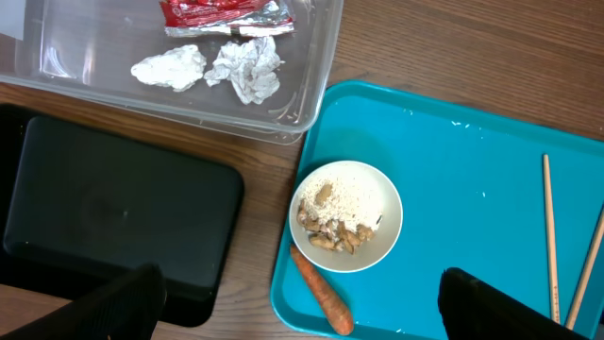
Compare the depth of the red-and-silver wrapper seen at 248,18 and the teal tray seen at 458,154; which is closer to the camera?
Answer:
the red-and-silver wrapper
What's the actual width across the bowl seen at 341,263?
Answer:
approximately 12.2 centimeters
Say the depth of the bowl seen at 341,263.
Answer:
approximately 33.7 centimeters
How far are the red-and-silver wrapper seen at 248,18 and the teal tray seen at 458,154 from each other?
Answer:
approximately 28.2 centimeters
